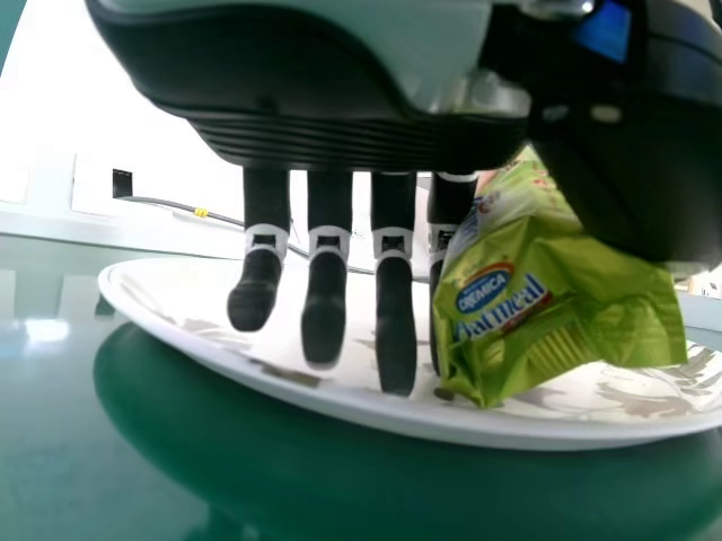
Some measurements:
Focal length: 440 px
Query: Tell me how far into the scene the spot at (217, 228) sits, measured from the camera. I need it in centimetres. Just the number.
Result: 45
